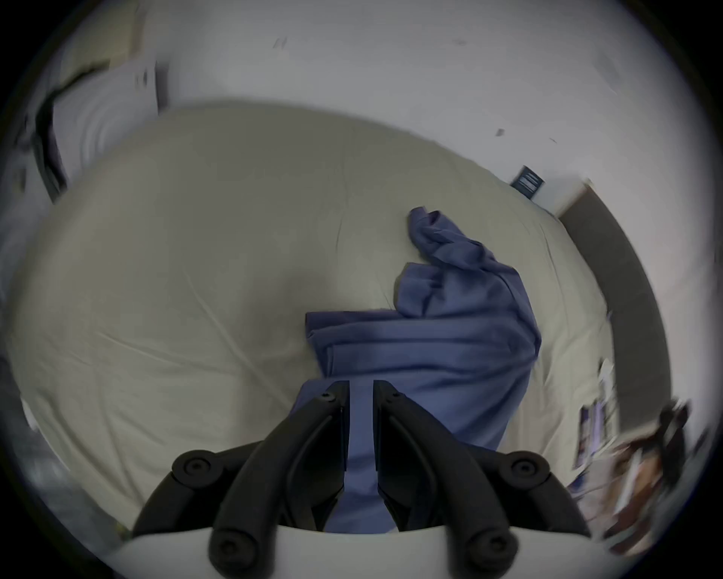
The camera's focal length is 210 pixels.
the spot at pixel 188,380 camera range = 139 millimeters
foreground pick, the spot at pixel 229,409 vs the spot at pixel 437,332 = the spot at pixel 229,409
viewer distance to the spot at pixel 335,248 = 256 millimeters
the spot at pixel 381,111 camera distance = 664 millimeters
measured distance the spot at pixel 335,248 to the spot at pixel 381,111 = 791 millimeters
sensor-to-spot at pixel 321,370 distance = 180 millimeters
sensor-to-spot at pixel 509,422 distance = 222 millimeters
line length the spot at pixel 321,370 to the spot at pixel 229,409 = 92 millimeters
